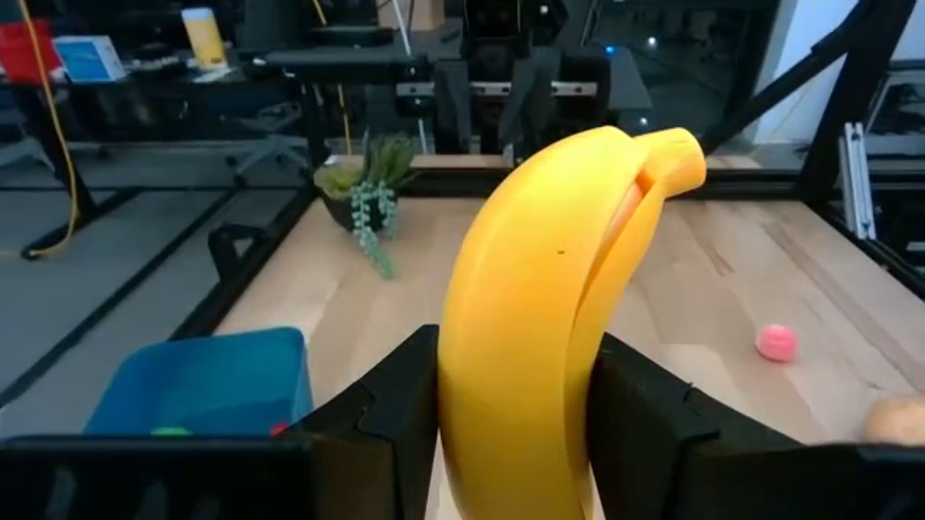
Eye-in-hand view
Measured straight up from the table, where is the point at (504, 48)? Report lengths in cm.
23.6
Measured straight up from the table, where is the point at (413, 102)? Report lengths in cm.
19.2
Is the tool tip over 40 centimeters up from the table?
no
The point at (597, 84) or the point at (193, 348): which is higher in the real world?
point at (597, 84)
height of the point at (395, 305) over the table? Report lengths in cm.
0.0
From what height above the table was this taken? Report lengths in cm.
30.9
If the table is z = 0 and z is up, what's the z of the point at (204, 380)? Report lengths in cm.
3.6
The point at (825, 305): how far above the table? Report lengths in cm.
0.0
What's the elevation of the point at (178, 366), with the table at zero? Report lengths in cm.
5.2
